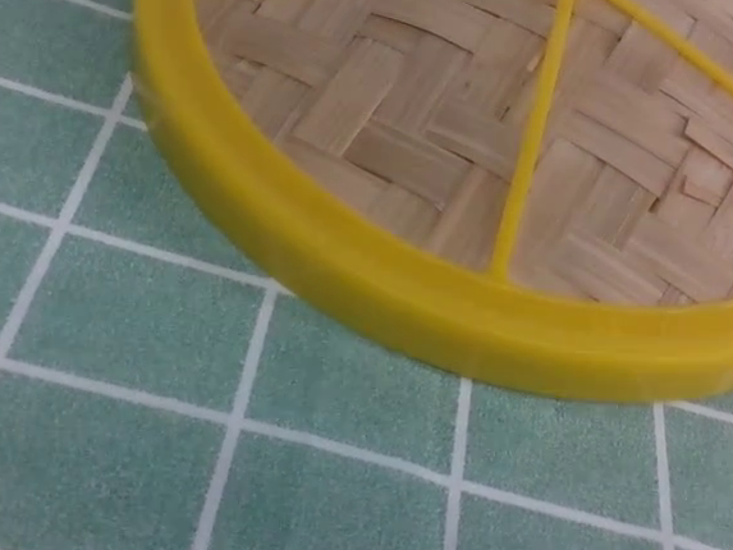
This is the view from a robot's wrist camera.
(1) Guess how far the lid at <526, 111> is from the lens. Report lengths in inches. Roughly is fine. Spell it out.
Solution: eleven inches
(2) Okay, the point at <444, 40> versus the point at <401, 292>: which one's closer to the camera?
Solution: the point at <401, 292>
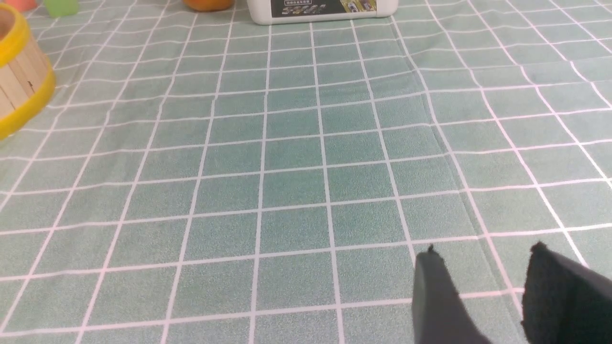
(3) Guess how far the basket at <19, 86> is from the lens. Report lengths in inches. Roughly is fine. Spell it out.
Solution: sixteen inches
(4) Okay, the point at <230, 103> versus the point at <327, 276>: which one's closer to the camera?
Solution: the point at <327, 276>
